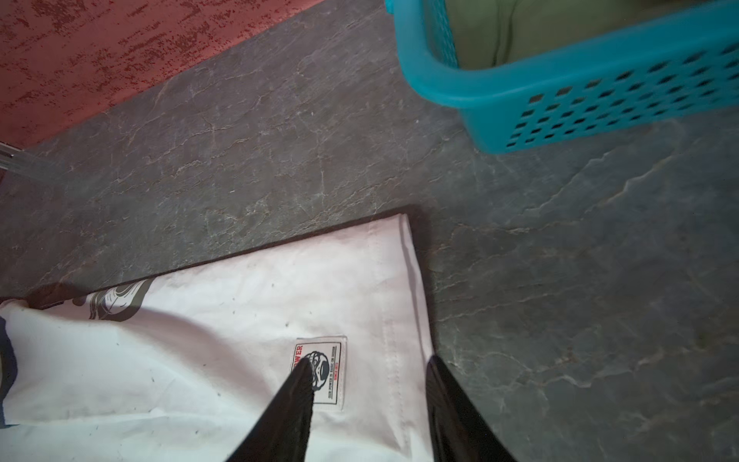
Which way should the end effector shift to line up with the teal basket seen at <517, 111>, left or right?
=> right
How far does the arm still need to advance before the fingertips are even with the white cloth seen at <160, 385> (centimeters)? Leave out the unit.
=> 8.1
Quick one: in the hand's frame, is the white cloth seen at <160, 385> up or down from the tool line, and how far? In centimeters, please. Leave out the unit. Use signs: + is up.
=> -12.8
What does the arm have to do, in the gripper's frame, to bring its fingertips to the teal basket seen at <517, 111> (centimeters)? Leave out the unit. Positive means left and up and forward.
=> [-7.6, 7.7, 7.3]
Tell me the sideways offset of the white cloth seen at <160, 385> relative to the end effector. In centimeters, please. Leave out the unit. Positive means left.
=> 17.4
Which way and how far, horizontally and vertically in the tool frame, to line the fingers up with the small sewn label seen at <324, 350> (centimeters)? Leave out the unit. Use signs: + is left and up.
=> [2.7, -7.1]
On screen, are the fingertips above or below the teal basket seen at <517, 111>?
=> below
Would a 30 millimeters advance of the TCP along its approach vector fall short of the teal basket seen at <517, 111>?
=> yes
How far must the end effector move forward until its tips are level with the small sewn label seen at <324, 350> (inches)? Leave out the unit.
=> 2.6
